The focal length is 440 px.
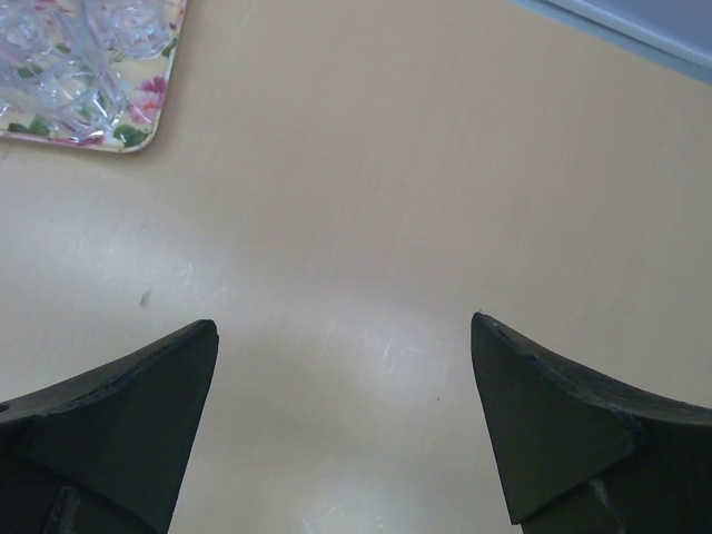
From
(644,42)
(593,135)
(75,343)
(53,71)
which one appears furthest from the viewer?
(644,42)

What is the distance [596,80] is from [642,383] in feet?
0.889

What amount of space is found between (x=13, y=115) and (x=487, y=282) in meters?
0.386

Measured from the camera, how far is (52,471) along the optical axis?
0.069 meters

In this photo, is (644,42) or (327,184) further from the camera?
(644,42)

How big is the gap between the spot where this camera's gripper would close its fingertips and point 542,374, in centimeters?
7.2

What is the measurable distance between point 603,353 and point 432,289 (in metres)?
0.150

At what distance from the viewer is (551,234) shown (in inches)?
14.45

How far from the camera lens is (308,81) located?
1.200ft

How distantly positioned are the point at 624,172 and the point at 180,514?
44.7 centimetres

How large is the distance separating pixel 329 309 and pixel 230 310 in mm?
73

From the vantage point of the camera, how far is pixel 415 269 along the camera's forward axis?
0.348 m

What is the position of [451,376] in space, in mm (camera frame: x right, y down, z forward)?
(71, 81, 336)

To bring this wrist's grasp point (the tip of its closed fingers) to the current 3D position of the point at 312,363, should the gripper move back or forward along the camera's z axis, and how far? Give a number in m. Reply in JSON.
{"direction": "forward", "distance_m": 0.176}

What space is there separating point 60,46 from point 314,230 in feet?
0.808

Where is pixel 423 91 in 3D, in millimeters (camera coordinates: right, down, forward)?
(56, -153, 377)

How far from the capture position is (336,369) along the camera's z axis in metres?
0.327

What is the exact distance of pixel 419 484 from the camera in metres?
0.319

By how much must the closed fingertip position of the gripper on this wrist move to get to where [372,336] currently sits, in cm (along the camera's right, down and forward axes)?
(1.6, 3.1, 18.5)

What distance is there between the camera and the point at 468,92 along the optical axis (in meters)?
0.382

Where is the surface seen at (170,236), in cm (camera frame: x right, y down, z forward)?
(-14.1, -2.5, 32.9)

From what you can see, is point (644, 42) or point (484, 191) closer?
point (484, 191)

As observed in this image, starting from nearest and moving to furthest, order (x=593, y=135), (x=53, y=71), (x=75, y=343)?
1. (x=75, y=343)
2. (x=53, y=71)
3. (x=593, y=135)

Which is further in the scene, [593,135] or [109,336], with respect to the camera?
[593,135]

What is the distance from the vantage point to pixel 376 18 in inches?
15.14

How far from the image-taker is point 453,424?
32.9cm

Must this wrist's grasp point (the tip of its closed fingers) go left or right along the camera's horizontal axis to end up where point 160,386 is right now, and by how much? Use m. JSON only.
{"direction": "left", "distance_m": 0.043}
